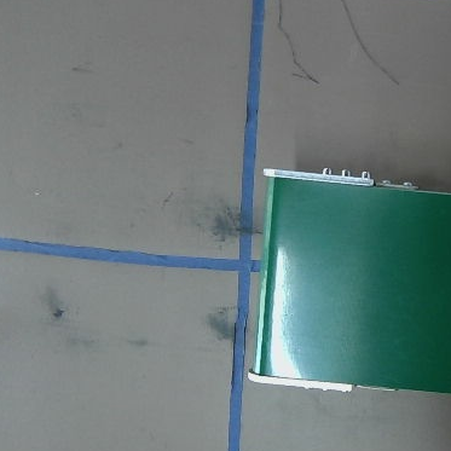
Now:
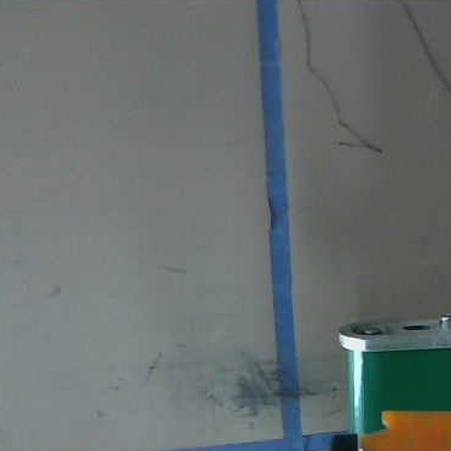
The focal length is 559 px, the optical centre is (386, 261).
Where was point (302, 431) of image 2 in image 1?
[251, 256]
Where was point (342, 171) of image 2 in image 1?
[293, 92]
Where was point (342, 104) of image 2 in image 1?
[297, 51]
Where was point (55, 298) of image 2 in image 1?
[117, 149]
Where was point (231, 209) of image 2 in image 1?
[224, 108]
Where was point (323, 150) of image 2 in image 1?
[283, 78]
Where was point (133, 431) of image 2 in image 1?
[149, 239]
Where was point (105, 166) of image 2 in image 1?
[156, 74]
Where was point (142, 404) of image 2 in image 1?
[157, 223]
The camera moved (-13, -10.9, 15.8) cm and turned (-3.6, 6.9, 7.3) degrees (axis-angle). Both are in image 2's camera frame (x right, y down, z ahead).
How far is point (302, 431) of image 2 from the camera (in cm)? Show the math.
In image 1: (251, 256)
Lens distortion: small
Without the rotation = (251, 256) rotated by (3.6, -6.9, -7.3) degrees = (175, 242)
Parallax in y = 242 - 431 = -189 px
Pixels from centre = 242 - 261 = -19 px
Depth = (focal length * move down - pixels from centre * move ahead) / parallax = (559 * (-10.9) - (-19) * 15.8) / (-189) = (-6093.1 - (-300.2)) / (-189) = -5792.9 / (-189) = 30.7 cm
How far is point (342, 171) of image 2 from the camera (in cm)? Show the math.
In image 1: (293, 92)
Lens distortion: small
Without the rotation = (293, 92) rotated by (3.6, -6.9, -7.3) degrees = (195, 65)
Parallax in x = 195 - 342 = -147 px
Pixels from centre = 195 - 386 = -191 px
Depth = (focal length * move right - pixels from centre * move ahead) / parallax = (559 * (-13) - (-191) * 15.8) / (-147) = (-7267 - (-3017.8)) / (-147) = -4249.2 / (-147) = 28.9 cm
